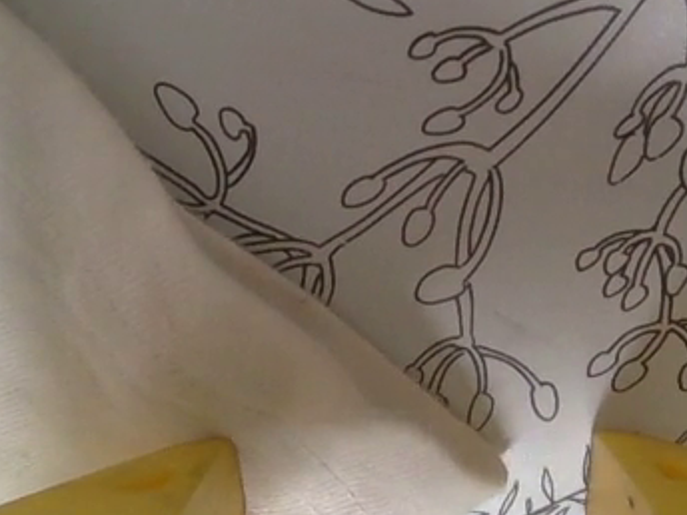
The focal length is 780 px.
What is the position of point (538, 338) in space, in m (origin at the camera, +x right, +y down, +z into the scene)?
(0.021, 0.009, 0.084)

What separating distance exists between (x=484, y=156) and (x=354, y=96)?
0.014 meters

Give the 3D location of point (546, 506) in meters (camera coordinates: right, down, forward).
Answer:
(0.025, 0.030, 0.096)

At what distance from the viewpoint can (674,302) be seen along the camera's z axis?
8.1 cm

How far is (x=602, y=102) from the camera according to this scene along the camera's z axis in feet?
0.233

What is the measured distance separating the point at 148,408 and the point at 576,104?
57 millimetres

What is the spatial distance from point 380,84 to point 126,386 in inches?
1.75

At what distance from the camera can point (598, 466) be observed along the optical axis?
8.7 centimetres

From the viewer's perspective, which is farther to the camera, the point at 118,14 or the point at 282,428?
the point at 282,428

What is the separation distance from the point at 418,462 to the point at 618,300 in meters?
0.030

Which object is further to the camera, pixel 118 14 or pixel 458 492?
pixel 458 492

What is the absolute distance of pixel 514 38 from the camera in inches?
2.71

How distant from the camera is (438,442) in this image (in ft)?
0.300

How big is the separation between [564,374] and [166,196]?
47 millimetres

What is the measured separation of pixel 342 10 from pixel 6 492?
0.070 meters

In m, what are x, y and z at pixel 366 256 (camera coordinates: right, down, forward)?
(0.002, 0.000, 0.081)

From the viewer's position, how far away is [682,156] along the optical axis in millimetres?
73

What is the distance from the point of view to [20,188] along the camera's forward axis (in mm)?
79

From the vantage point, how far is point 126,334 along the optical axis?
8.7 centimetres

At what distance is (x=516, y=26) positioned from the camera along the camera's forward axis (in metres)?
0.068
